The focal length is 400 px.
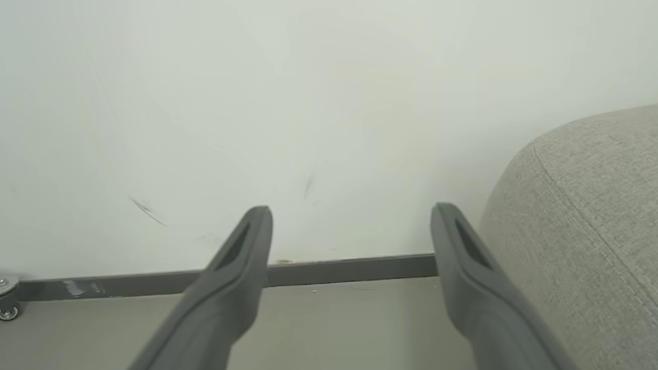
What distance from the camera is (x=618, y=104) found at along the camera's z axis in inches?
20.24

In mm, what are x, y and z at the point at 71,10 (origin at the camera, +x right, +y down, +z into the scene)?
(-319, -216, 519)

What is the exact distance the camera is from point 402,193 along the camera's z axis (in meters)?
0.606

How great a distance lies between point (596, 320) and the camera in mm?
200

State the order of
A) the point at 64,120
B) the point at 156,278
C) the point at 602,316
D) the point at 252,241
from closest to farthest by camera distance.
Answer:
the point at 252,241, the point at 602,316, the point at 64,120, the point at 156,278

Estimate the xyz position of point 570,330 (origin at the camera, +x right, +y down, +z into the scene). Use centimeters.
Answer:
(13.7, 8.2, 21.5)

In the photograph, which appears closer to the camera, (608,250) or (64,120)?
(608,250)

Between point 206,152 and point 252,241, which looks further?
point 206,152

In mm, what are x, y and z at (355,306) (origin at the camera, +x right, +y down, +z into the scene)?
(44, 201, 646)

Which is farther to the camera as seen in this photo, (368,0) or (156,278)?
(156,278)

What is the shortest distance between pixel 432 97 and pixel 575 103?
0.597 feet

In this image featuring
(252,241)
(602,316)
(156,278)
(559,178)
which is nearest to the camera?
(252,241)

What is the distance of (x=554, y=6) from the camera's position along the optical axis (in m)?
0.470

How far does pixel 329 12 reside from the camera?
497 millimetres

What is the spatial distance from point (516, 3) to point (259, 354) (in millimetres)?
572

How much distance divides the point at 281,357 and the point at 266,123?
0.343m

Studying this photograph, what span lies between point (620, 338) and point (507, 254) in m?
0.121

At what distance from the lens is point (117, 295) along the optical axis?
2.432 feet

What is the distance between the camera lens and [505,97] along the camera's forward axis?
20.65 inches

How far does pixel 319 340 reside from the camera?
23.41 inches

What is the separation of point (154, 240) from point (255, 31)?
39.1cm

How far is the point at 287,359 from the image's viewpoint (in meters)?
0.572

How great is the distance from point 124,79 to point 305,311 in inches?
17.02
